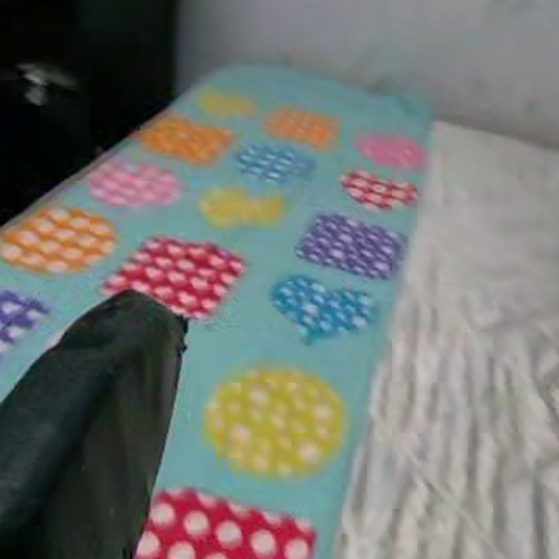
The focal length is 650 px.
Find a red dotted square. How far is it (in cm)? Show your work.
Location: (189, 276)
Endpoints: (129, 260), (231, 289)
Size in pixels = sqrt((231 - 129)**2 + (289 - 260)**2) = 106 px
Physical size ~ 12.4 cm
Depth = focal length * physical size / size in pixels = 650 * 12.4 / 106 = 76.0 cm
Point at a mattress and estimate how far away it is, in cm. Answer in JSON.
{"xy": [496, 558], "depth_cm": 51.7}
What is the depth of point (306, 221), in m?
0.886
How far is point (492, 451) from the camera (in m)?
0.607
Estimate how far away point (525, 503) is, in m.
0.566
